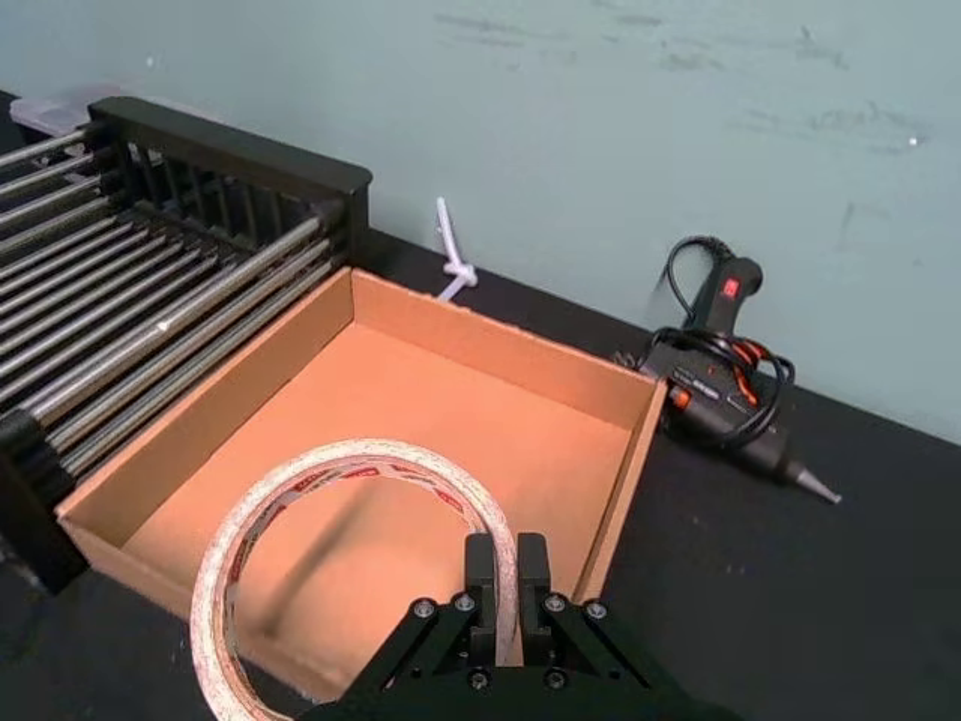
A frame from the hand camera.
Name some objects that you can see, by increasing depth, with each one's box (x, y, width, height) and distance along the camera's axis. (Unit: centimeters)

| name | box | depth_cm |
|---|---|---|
| black electric screwdriver | [640, 236, 201, 267] | 31.6 |
| brown cardboard box | [57, 270, 607, 427] | 32.8 |
| black roller conveyor | [0, 98, 371, 494] | 41.7 |
| clear plastic container | [11, 84, 120, 53] | 46.8 |

